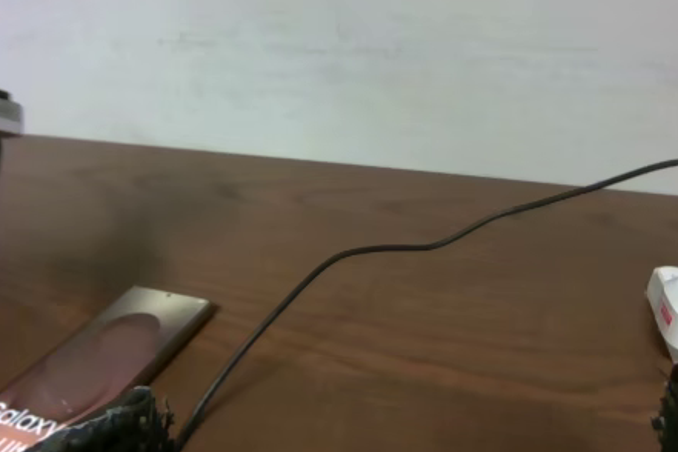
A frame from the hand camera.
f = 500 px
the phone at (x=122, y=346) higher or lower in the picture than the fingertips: higher
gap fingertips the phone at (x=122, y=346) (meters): 0.32
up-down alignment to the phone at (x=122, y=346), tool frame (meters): 0.14 down
